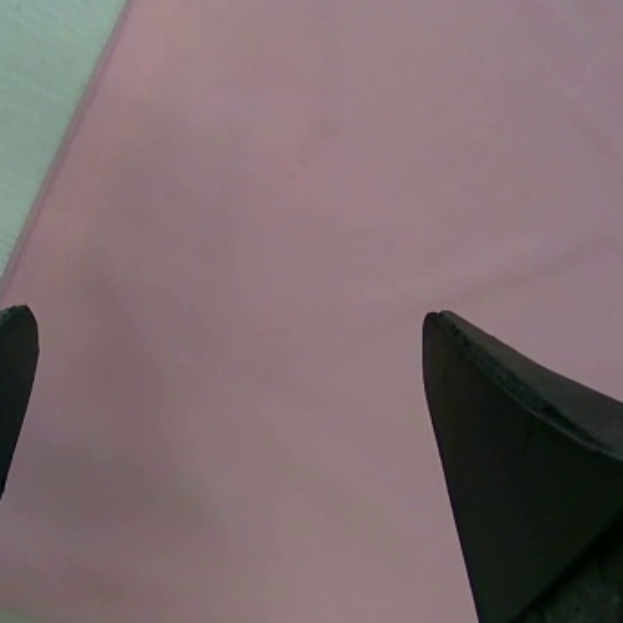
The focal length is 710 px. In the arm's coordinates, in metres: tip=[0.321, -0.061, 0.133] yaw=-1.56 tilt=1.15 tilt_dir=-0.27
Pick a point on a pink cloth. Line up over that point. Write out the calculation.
Pink cloth: at (396, 92)
Spot straight below the gripper: (68, 342)
Offset right in the picture: about 0.149 m
Offset up in the picture: about 0.123 m
Picture right, in the arm's axes = (cos(yaw), sin(yaw)) = (cos(-1.56), sin(-1.56)) = (0.011, -1.000)
Picture up, in the arm's axes = (-sin(yaw), cos(yaw)) = (1.000, 0.011)
Move = offset right * picture right + offset up * picture up = 0.149 * (0.011, -1.000) + 0.123 * (1.000, 0.011) = (0.125, -0.148) m
Goal = tip + move = (0.321, -0.061) + (0.125, -0.148) = (0.446, -0.209) m
Distance to move = sqrt(0.125^2 + (-0.148)^2) = 0.194 m
Lined up before moving (within 0.02 m)? 0.194 >= 0.02, so no
